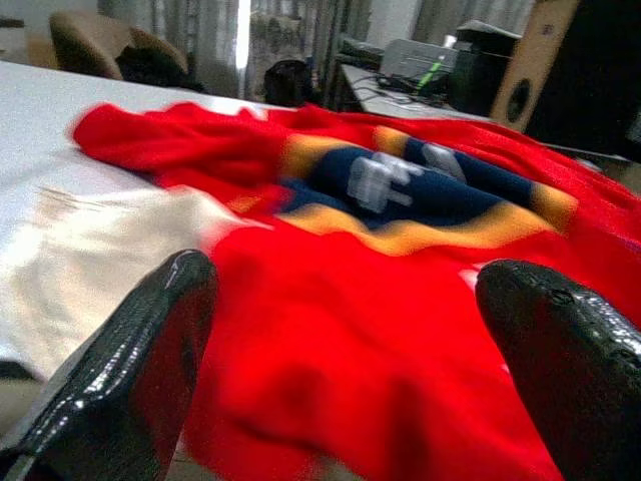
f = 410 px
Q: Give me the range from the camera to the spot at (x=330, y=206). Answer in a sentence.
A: From the look of it, the spot at (x=330, y=206) is 22.4 cm from the camera.
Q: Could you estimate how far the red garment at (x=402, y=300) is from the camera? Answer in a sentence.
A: From the lens, the red garment at (x=402, y=300) is about 16.7 cm away.
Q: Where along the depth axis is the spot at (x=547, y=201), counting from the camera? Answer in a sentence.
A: The spot at (x=547, y=201) lies at roughly 26.5 cm from the camera.
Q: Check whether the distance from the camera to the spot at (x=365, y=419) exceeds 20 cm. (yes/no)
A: No.
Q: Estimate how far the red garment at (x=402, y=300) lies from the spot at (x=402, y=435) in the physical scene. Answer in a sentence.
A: The segment joining the spot at (x=402, y=435) and the red garment at (x=402, y=300) has a length of 5.6 cm.
